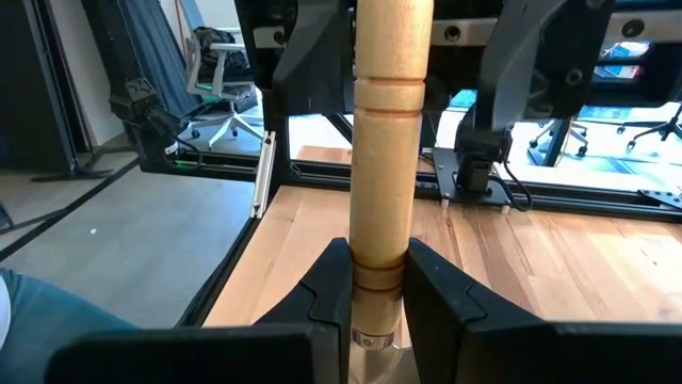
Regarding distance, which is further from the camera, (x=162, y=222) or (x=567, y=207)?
(x=162, y=222)

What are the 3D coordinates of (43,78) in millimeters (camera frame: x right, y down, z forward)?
(-1740, -644, 1945)

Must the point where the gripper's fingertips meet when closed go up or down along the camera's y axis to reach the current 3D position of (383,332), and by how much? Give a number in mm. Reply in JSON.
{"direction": "down", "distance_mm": 21}

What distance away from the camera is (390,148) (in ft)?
0.257

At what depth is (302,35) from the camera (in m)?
0.114

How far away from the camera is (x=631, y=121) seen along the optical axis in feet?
10.088

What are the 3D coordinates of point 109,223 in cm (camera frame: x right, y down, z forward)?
(-123.2, 16.5, 176.2)

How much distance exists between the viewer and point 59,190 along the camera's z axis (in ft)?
6.565

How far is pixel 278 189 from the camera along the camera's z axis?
0.644 metres

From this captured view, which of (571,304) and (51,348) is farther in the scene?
(51,348)

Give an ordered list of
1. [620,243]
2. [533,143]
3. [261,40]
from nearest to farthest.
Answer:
[261,40]
[620,243]
[533,143]

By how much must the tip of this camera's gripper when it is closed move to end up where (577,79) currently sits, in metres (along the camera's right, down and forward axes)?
(0.071, -0.058, 0.013)

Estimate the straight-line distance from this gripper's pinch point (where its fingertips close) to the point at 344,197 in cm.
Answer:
51.8

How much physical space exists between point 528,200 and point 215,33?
2.322m

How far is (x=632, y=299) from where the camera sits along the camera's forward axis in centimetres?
45.3

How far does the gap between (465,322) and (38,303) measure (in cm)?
85.1

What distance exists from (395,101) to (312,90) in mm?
44

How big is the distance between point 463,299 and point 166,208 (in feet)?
6.898

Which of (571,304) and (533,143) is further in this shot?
(533,143)

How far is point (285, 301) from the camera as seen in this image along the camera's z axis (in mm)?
67

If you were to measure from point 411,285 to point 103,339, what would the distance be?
0.065m

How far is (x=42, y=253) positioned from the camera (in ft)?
5.127

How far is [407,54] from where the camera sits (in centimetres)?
7.2

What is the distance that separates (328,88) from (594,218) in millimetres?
666

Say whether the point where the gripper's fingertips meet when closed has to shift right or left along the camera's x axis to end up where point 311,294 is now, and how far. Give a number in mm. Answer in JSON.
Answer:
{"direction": "left", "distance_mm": 18}

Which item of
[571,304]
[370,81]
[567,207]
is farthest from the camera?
[567,207]

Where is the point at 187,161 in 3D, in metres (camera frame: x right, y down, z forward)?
(-0.324, -0.060, 0.692)
